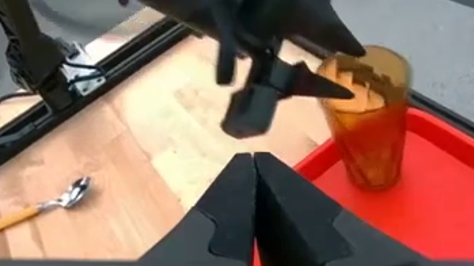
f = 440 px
> how far ahead of the gripper tips is the cup at (366, 118) along its axis
I need it in meters. Roughly is fine.
Roughly 0.28 m
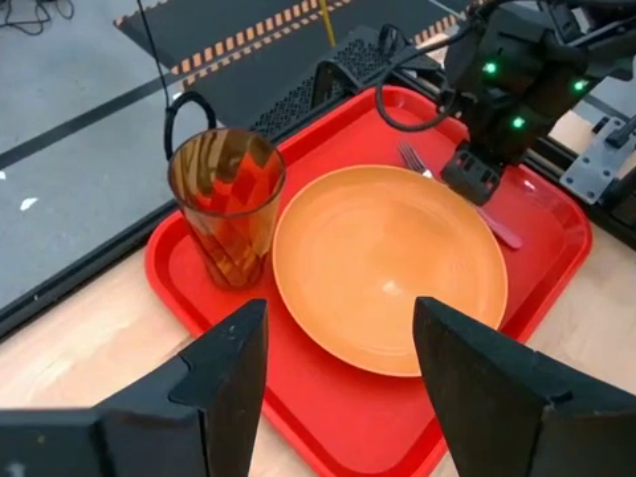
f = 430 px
> how far ahead of the gripper tips is the cup along its axis
I need it in meters. Roughly is fine.
Roughly 0.27 m
